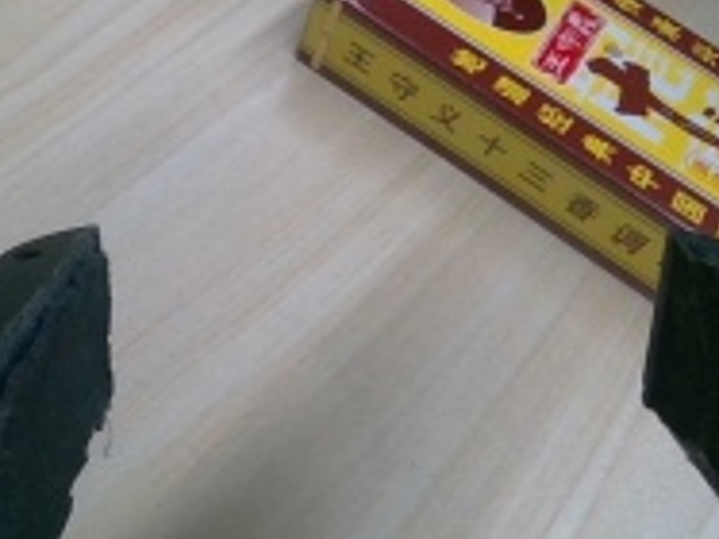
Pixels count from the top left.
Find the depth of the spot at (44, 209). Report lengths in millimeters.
~158 millimeters
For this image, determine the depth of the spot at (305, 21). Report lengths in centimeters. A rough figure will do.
~18 centimeters
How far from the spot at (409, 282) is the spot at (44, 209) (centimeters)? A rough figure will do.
~7 centimeters
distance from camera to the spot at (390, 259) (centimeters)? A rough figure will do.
~18 centimeters
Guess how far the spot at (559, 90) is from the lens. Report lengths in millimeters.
~180 millimeters
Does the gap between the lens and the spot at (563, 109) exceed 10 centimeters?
Yes
